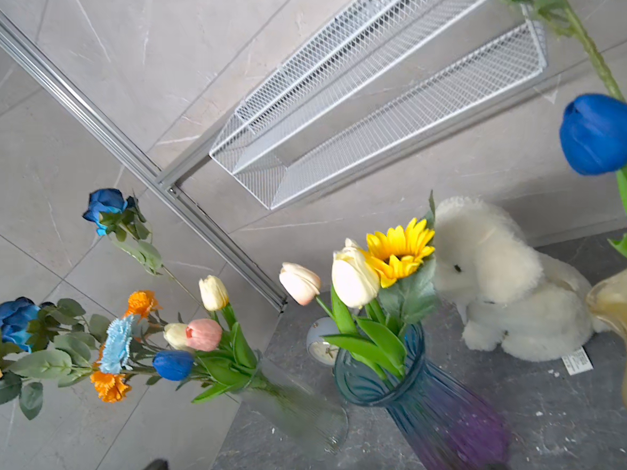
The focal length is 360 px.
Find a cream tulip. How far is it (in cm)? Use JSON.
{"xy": [355, 278], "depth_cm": 28.0}
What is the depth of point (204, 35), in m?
0.544
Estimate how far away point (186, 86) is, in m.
0.627
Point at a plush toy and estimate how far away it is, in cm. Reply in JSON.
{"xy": [518, 294], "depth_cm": 35.8}
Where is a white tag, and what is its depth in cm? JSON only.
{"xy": [575, 361], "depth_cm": 43.3}
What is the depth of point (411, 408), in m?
0.341
